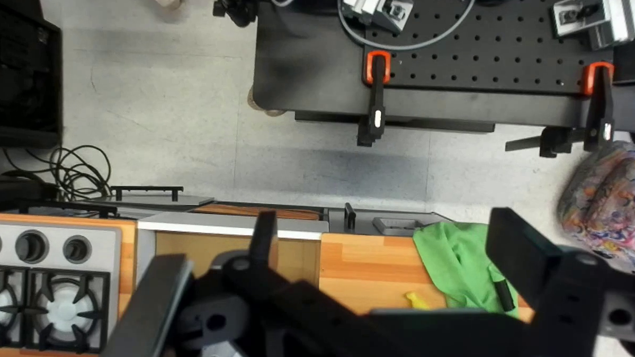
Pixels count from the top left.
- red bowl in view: NO
- depth to the black table at [319, 80]: 0.53 m
- measured distance the surface at [138, 152] to the surface at [269, 115]: 0.47 m
- the surface at [493, 92] depth: 0.51 m
